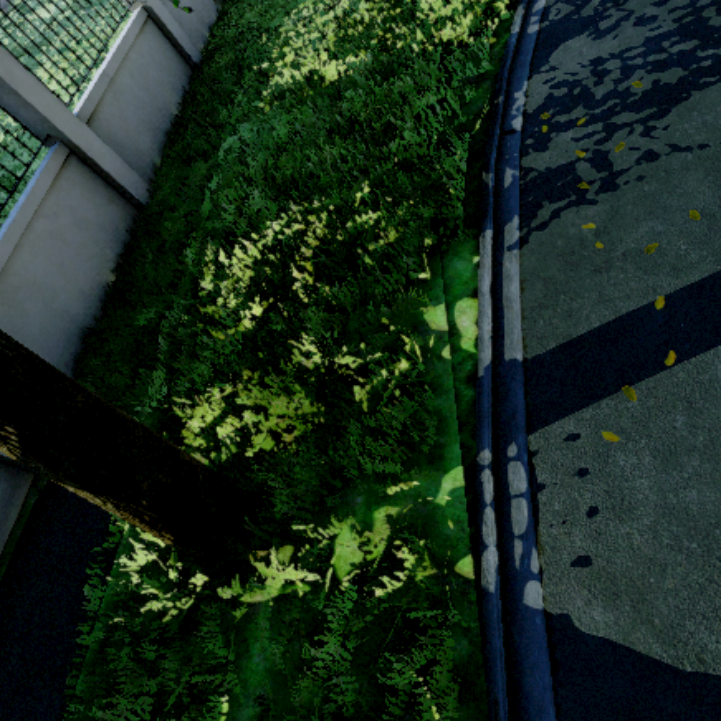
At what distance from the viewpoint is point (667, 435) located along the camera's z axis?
9.32ft

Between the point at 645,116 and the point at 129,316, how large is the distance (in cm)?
544

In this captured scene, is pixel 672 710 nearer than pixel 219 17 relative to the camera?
Yes

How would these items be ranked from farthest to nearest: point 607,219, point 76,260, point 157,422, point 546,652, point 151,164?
1. point 151,164
2. point 76,260
3. point 157,422
4. point 607,219
5. point 546,652

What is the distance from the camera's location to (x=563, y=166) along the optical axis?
420 cm

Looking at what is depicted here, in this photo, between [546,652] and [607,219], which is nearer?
[546,652]

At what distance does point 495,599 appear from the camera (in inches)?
114

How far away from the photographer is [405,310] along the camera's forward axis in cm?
421

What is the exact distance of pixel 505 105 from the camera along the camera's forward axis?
4.99 m

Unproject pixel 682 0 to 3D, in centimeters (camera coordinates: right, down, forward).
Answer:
(307, -343, 446)

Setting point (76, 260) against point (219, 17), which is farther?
point (219, 17)

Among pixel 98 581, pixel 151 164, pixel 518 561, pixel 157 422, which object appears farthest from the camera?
pixel 151 164

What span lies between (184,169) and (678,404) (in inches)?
267

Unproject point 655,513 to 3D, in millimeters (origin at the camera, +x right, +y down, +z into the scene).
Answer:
(1564, 803, 2708)

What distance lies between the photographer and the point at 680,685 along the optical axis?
2364mm

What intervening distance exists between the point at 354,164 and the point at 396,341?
2480mm

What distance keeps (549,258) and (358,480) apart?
2126 millimetres

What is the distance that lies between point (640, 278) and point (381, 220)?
2.40 metres

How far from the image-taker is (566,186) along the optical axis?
161 inches

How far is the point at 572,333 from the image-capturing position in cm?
344

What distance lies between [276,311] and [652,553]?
328 centimetres

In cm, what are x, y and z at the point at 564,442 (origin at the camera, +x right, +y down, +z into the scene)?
(125, 49, 314)

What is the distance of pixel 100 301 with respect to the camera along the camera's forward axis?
21.5 ft
